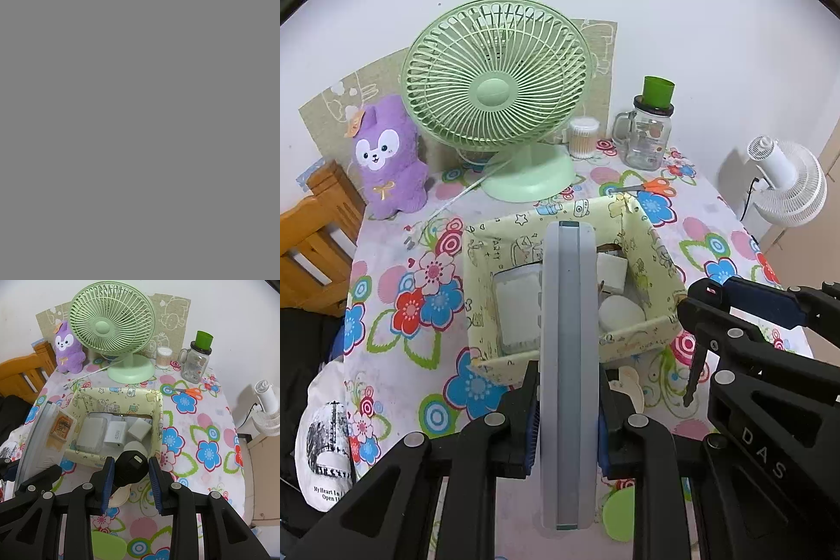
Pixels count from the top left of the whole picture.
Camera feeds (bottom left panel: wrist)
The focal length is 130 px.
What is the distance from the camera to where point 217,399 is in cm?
40.6

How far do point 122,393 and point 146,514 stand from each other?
0.265m

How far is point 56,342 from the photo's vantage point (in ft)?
1.207

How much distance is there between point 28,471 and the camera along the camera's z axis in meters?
0.077

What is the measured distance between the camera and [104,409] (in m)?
0.321

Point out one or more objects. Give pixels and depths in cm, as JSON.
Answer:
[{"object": "box", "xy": [158, 417], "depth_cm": 24.9}, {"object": "floral tablecloth", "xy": [207, 452], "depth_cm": 30.4}, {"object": "purple plush", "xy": [67, 349], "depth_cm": 37.8}, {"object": "green fan", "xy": [111, 327], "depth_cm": 22.8}, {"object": "cotton-swab jar", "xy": [164, 357], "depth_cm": 43.3}, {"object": "cream disc", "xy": [119, 496], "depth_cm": 23.9}]

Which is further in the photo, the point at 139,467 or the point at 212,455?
the point at 212,455

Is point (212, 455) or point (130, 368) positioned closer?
point (212, 455)

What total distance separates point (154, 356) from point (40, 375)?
598 mm

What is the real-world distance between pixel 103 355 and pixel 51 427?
1.696 feet

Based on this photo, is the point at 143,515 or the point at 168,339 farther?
the point at 168,339

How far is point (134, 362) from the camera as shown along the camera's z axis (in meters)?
0.452

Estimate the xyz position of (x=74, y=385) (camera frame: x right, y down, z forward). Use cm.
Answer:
(-23.2, -12.9, 42.5)

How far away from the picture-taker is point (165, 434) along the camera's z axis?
32.9cm

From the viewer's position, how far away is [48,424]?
0.093 metres

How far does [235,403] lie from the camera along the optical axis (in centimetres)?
69.5

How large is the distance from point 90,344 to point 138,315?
14.6 centimetres

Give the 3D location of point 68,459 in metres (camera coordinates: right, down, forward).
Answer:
(-0.153, 0.084, 0.248)
